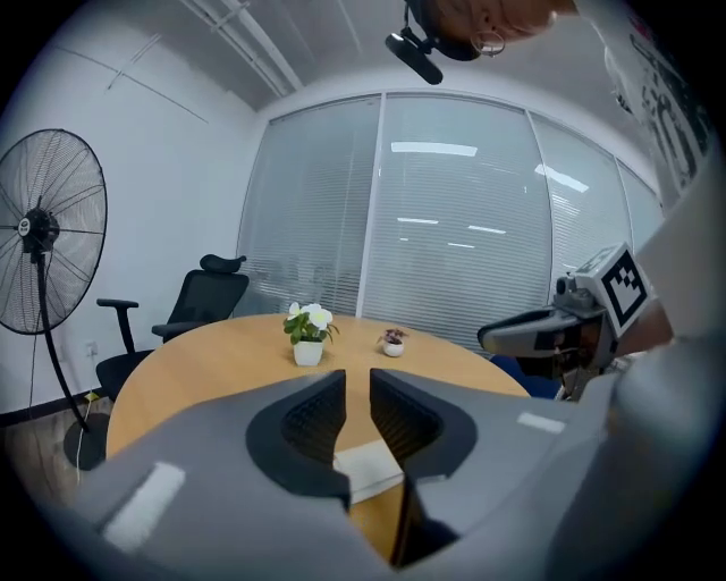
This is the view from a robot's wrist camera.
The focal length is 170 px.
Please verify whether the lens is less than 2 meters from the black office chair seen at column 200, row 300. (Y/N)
Y

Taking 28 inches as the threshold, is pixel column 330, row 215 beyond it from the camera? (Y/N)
Y

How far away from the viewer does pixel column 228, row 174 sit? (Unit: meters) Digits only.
1.065

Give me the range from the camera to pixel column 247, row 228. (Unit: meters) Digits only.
1.197

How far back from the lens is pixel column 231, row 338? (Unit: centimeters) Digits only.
44.3

